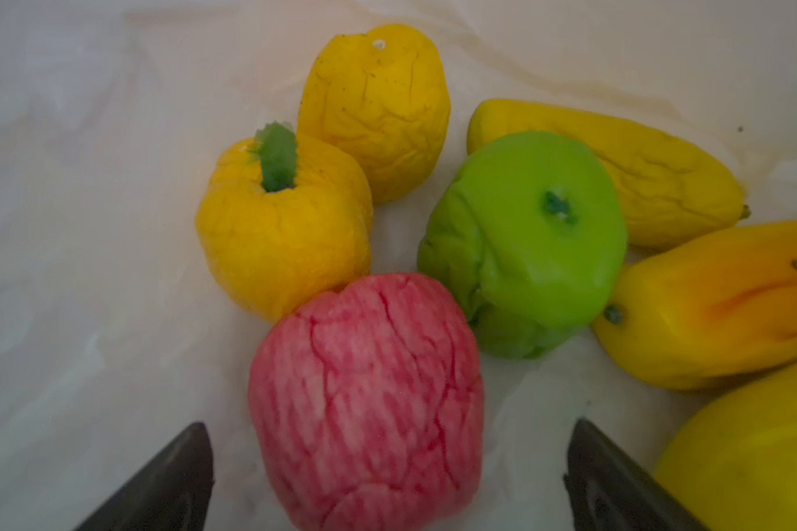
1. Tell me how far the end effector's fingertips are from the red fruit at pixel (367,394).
Approximately 1.3 cm.
